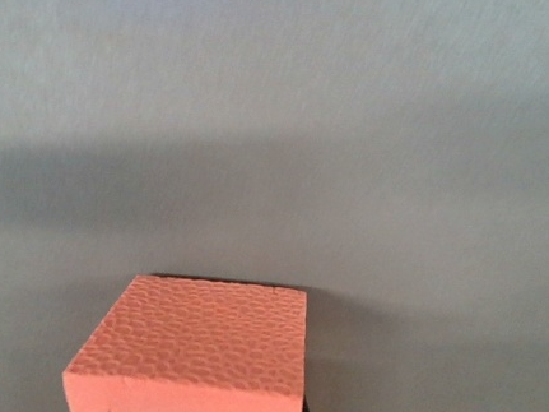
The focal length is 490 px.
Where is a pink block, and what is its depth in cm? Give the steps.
Location: (185, 382)
Endpoints: (68, 404), (300, 408)
Size in pixels = sqrt((300 - 68)^2 + (408 - 404)^2) = 232 px
Actual size ≈ 5.5 cm
Depth = focal length * actual size / size in pixels = 490 * 5.5 / 232 = 11.6 cm
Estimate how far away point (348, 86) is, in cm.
15.0
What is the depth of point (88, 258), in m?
0.180
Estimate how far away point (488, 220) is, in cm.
15.3
